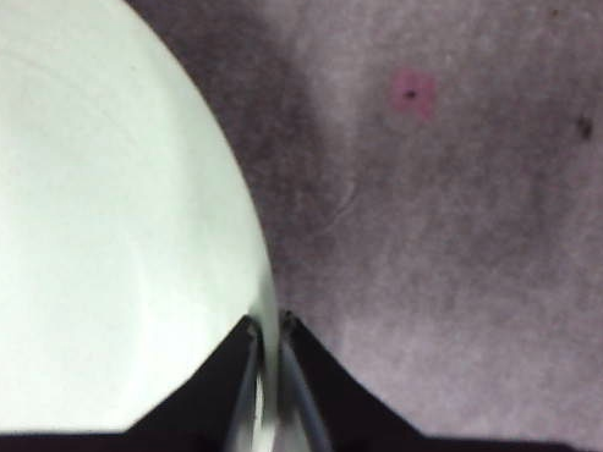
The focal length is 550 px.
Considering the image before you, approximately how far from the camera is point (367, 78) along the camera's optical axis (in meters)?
0.131

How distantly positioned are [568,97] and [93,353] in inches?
5.52

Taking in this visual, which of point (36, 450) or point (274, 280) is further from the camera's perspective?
point (274, 280)

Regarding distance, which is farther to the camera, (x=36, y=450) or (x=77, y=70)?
(x=77, y=70)

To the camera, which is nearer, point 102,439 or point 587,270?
point 102,439

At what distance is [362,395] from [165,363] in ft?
0.251

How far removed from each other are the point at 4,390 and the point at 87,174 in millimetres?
76

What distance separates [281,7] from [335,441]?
99 millimetres

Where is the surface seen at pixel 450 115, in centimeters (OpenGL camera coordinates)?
(3.5, 2.6, -13.0)

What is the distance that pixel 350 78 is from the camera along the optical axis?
13.2 centimetres

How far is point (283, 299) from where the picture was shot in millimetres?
147

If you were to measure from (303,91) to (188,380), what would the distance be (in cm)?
7.4

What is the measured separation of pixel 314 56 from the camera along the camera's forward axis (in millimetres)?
132

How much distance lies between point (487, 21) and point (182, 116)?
0.239 ft

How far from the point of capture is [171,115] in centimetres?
13.4

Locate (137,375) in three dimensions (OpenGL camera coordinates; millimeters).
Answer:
(-47, -43, -156)

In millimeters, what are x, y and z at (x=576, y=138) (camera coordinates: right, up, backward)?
(61, 20, -127)

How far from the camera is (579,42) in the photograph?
0.123 meters

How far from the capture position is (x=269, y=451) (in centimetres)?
12.8

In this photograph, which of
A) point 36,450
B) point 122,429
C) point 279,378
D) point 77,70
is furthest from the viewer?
point 122,429

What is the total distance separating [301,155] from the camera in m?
0.138

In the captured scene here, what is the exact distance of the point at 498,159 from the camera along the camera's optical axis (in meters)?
0.130

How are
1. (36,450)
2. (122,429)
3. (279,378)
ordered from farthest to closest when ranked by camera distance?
(122,429), (279,378), (36,450)
